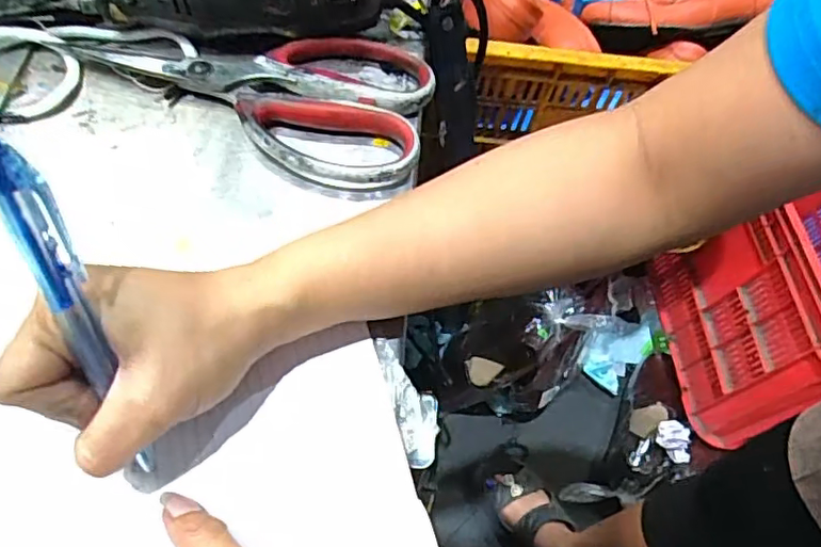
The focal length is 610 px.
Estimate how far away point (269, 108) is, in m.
0.340
